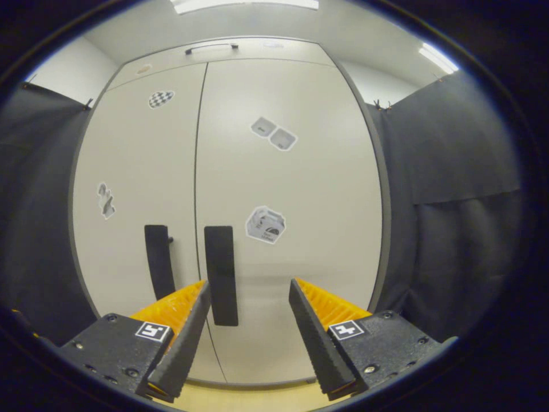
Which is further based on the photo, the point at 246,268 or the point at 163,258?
the point at 246,268

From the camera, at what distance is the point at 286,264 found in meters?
0.216

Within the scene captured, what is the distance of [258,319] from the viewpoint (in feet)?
0.689

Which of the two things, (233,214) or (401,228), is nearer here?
(233,214)

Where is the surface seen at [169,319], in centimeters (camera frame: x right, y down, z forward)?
(-5.9, 7.6, 7.5)

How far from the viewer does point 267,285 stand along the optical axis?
0.213 metres

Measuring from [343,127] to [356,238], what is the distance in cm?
17.6

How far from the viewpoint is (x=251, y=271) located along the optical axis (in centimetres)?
21.1

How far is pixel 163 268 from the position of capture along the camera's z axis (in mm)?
165

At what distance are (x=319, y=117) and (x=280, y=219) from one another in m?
0.173

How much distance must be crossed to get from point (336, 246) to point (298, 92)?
10.12 inches

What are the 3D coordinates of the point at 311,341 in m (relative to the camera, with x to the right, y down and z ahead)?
(0.026, 0.089, 0.078)

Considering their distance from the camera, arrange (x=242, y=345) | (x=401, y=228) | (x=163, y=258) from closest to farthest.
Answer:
(x=163, y=258) < (x=242, y=345) < (x=401, y=228)

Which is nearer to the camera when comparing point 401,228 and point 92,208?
point 92,208

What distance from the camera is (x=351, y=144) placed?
232 mm

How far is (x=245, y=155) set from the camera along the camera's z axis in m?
0.216

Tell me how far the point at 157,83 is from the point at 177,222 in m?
0.289

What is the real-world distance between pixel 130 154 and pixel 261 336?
36.5cm

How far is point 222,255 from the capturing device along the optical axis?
178 mm

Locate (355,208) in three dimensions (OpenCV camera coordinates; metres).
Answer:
(0.109, 0.003, 0.227)

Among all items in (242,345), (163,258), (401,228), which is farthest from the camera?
(401,228)

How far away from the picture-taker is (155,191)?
19.9cm

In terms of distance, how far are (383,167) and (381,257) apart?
0.479ft
